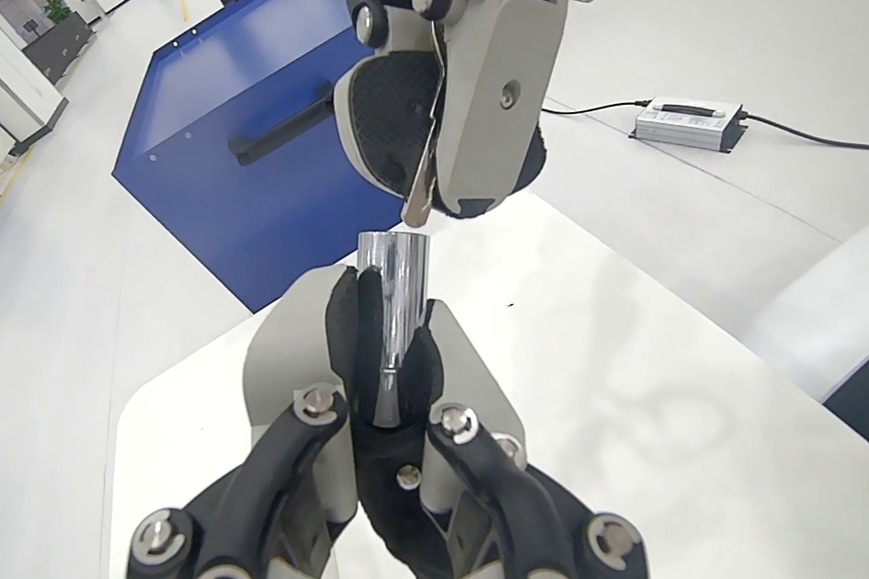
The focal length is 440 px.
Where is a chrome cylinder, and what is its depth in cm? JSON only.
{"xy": [393, 294], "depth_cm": 10.9}
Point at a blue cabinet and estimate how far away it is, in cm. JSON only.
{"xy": [231, 158], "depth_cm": 52.5}
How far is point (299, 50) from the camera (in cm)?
50.6
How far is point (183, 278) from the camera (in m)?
1.91
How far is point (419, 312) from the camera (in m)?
0.11
